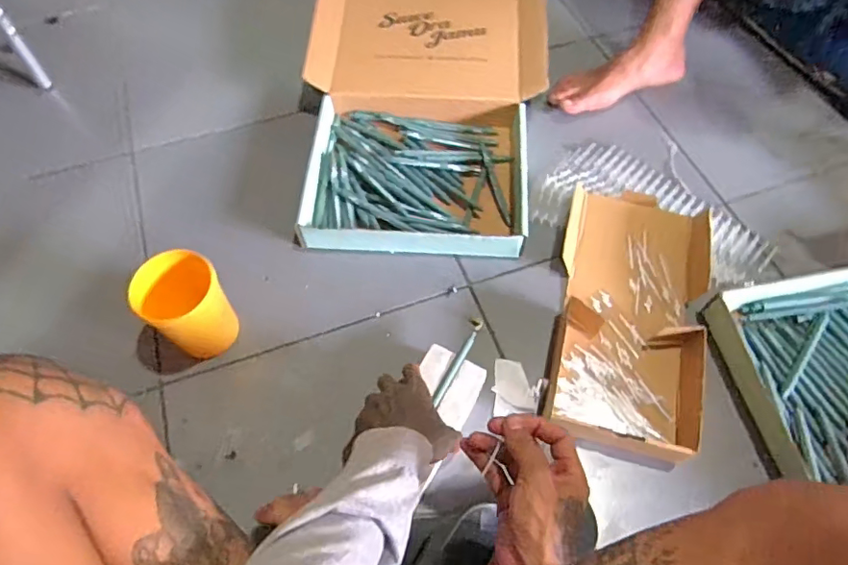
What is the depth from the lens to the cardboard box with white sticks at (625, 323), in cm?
68.3
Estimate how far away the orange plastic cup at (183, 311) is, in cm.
63.4
